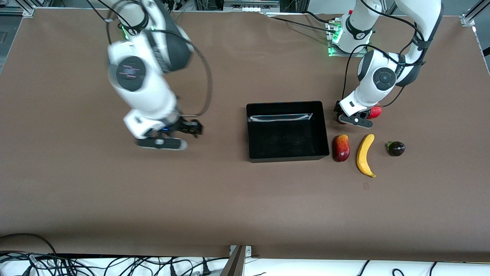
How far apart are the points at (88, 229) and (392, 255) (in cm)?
118.8
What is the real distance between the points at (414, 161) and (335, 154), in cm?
35.2
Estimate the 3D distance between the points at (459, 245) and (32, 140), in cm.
183.3
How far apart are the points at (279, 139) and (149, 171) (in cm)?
58.0
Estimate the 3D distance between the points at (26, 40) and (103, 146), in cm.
75.4
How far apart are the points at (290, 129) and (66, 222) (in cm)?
100.2
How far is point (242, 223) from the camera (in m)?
0.994
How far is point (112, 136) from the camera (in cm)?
111.3
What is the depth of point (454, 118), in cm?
114.0
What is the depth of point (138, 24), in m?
1.138
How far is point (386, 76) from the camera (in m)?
0.749
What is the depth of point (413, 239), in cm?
97.7
